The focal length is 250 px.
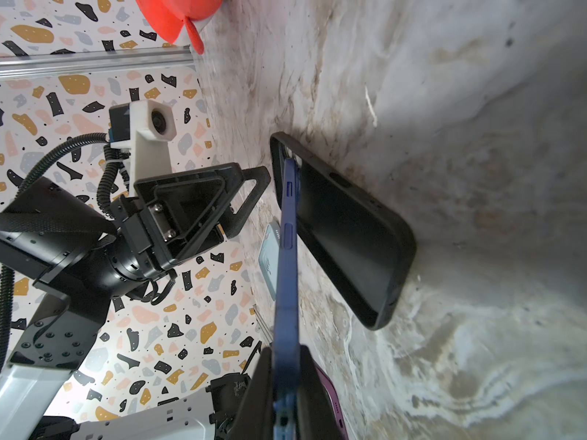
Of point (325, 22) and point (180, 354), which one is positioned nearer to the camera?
point (325, 22)

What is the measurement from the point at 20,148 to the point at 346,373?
86.0cm

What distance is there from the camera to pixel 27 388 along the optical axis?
0.232 m

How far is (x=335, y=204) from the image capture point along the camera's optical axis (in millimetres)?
150

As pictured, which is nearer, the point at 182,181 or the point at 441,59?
the point at 441,59

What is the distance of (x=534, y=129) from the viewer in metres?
0.066

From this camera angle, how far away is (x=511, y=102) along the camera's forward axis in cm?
6.9

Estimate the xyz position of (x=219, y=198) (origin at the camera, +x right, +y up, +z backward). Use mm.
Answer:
(-56, 15, -186)

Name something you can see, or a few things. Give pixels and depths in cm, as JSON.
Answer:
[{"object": "blue-edged phone", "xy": [287, 267], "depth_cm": 9.1}, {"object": "black phone case", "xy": [350, 235], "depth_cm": 14.7}]

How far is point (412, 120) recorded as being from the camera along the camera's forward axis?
0.098 meters

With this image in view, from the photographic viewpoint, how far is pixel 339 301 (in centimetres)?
19.8

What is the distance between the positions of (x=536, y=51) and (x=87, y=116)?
858mm

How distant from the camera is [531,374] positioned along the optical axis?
3.21 inches

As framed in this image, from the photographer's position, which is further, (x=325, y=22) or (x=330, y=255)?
(x=330, y=255)

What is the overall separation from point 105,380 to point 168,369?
0.514 ft

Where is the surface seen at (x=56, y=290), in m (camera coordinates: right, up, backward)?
(-0.215, -0.060, -0.216)

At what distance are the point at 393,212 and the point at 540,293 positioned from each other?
0.056m

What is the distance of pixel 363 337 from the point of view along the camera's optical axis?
17.6cm
